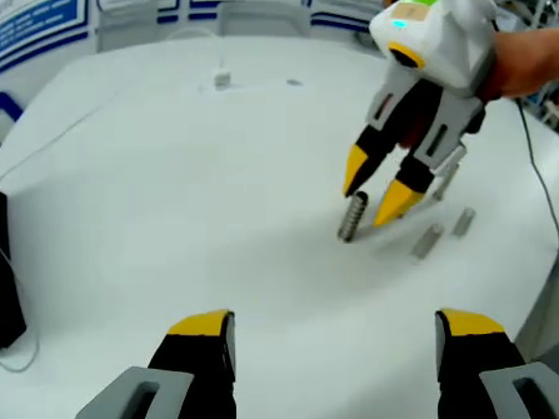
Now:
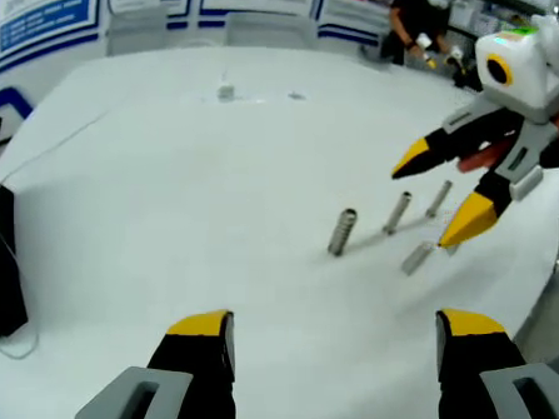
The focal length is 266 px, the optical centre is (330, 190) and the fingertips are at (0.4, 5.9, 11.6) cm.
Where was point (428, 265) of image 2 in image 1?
[438, 248]
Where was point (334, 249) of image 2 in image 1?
[344, 235]
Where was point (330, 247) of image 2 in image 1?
[340, 232]
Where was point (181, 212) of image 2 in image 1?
[179, 205]
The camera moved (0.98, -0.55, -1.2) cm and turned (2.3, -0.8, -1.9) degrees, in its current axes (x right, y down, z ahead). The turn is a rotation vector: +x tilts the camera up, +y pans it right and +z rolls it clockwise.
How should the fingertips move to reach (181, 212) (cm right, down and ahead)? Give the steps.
In image 1: (179, 205)
Lens distortion: too large to triangulate
Depth ≈ 25.6 cm
Right of the camera ≈ -16.1 cm
Down from the camera ≈ 2.4 cm
From the fingertips = (right, down, depth) - fingertips = (-16.1, 2.4, 25.6) - (0.4, 5.9, 11.6) = (-16.5, -3.5, 14.0) cm
Between the fingers? no
